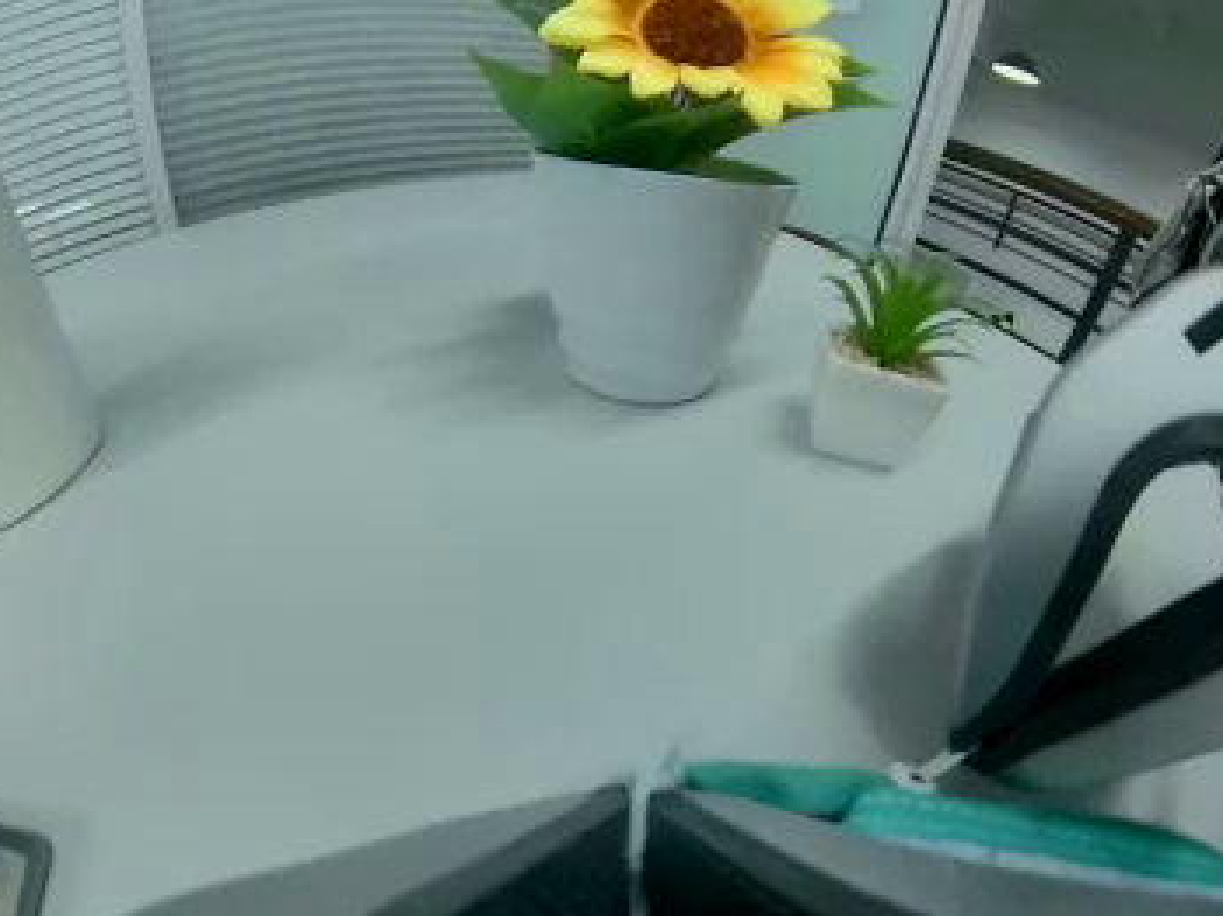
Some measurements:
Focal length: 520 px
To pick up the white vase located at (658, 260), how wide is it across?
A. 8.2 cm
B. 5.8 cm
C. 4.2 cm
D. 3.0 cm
A.

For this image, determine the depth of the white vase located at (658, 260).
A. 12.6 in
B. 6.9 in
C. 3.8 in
B.

